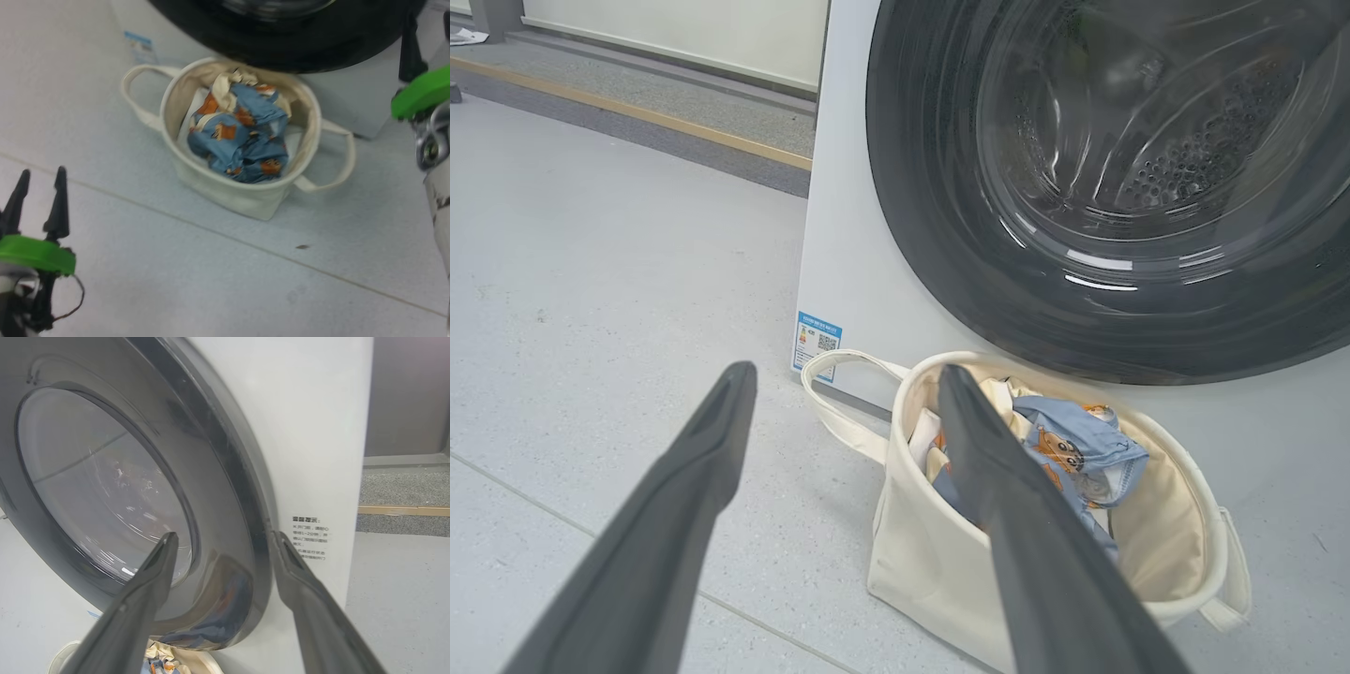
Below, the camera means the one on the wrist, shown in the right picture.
1. What's nearer the camera in this picture, the spot at pixel (646,196) or the spot at pixel (466,485)?
The spot at pixel (466,485)
2. What's nearer the camera in this picture, the spot at pixel (512,131) or the door at (1156,308)?
The door at (1156,308)
3. What's nearer the camera in this picture, the spot at pixel (488,191) or the spot at pixel (1195,583)?
The spot at pixel (1195,583)
4. What's nearer the camera in this picture, the spot at pixel (732,321) or the spot at pixel (1064,357)?
The spot at pixel (1064,357)
5. Length of the straight line joining the door at (1156,308) and the spot at pixel (466,485)?
Approx. 772mm
6. How far is the spot at pixel (732,321) from the spot at pixel (512,131)?
Approx. 1095mm
